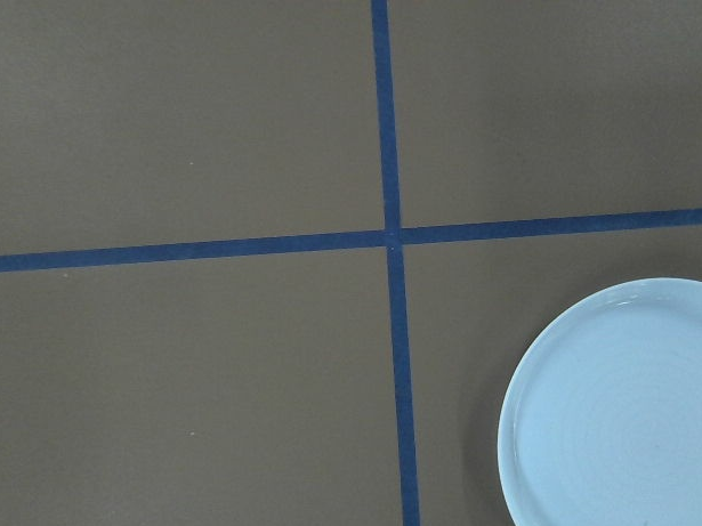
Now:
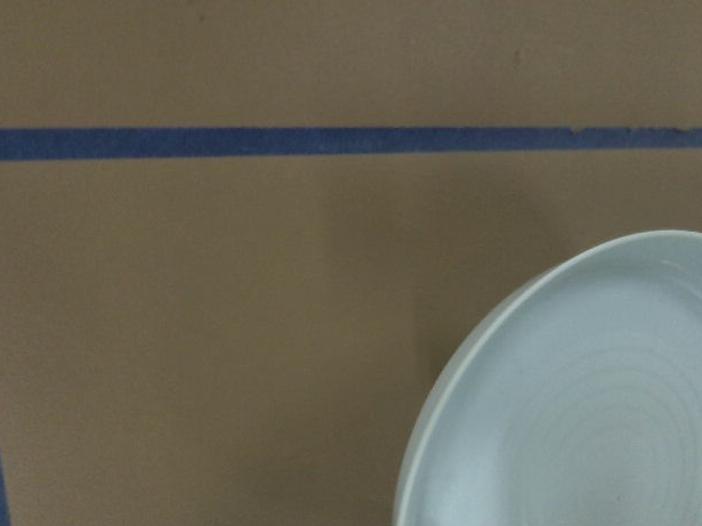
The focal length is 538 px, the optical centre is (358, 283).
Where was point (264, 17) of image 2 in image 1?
[562, 153]
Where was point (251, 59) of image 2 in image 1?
[555, 177]
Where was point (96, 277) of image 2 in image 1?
[469, 302]
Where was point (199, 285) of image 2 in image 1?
[524, 308]
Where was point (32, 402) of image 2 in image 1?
[433, 372]
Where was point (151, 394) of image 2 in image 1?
[496, 373]
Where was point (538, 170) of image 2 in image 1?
out of view
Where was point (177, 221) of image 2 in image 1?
[512, 271]
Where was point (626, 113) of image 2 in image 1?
out of view
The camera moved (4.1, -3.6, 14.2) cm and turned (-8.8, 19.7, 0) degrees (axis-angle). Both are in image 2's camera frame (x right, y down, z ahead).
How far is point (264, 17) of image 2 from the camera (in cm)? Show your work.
In image 1: (562, 153)
Lens distortion: small
Corrected for the turn = (562, 153) rotated by (8.8, -19.7, 0) degrees = (373, 73)
Disparity in x = 373 - 264 = 109 px
Pixels from centre = 373 - 358 = 15 px
Depth = (focal length * move right - pixels from centre * move ahead) / disparity = (538 * 4.1 - 15 * 14.2) / 109 = (2205.8 - 213) / 109 = 1992.8 / 109 = 18.3 cm
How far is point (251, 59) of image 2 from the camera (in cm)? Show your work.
In image 1: (555, 177)
Lens distortion: small
Corrected for the turn = (555, 177) rotated by (8.8, -19.7, 0) degrees = (365, 97)
Disparity in x = 365 - 251 = 114 px
Pixels from centre = 365 - 358 = 7 px
Depth = (focal length * move right - pixels from centre * move ahead) / disparity = (538 * 4.1 - 7 * 14.2) / 114 = (2205.8 - 99.4) / 114 = 2106.4 / 114 = 18.5 cm
